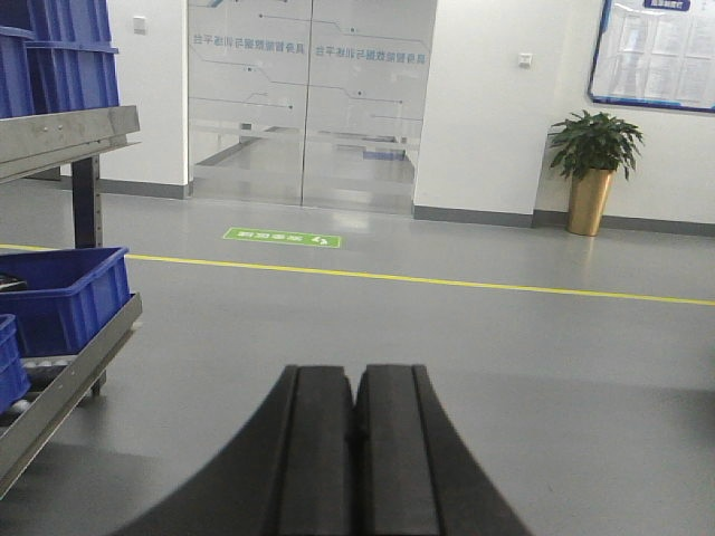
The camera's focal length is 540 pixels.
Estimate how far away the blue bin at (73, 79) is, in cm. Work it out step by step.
True span ≈ 13.3 cm
Edges: (71, 44), (75, 110)
Span in pixels = √((75 − 71)² + (110 − 44)²) = 66 px
Depth = focal length × true span / span in pixels = 540 × 13.3 / 66 = 108.8 cm
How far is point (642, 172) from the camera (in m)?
4.388
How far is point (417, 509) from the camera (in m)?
0.080
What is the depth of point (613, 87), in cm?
426.0
